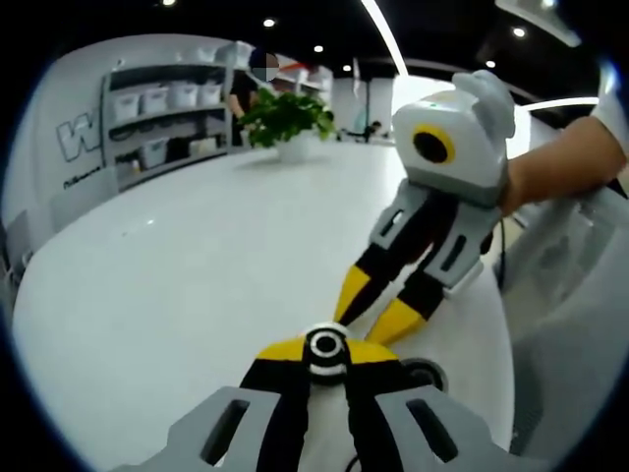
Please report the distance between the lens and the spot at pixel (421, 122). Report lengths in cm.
9 centimeters

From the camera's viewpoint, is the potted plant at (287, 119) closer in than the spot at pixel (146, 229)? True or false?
False

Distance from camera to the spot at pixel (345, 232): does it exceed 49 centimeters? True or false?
False

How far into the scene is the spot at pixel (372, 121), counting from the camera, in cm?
426 centimeters

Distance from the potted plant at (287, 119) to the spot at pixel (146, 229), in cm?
57 centimeters

